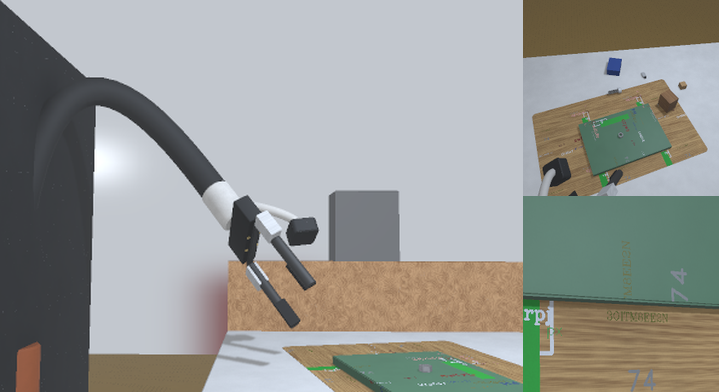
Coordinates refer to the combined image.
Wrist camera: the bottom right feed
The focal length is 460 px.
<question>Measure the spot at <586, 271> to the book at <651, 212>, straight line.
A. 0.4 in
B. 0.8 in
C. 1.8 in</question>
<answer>C</answer>
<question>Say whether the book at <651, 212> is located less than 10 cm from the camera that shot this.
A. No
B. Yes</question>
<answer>A</answer>
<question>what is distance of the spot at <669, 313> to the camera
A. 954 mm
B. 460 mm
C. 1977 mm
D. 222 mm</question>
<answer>D</answer>
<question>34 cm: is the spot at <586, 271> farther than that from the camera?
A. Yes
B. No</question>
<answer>B</answer>
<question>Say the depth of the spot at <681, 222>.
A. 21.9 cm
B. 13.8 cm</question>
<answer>A</answer>
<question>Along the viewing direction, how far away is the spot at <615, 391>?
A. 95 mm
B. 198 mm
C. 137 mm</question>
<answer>B</answer>
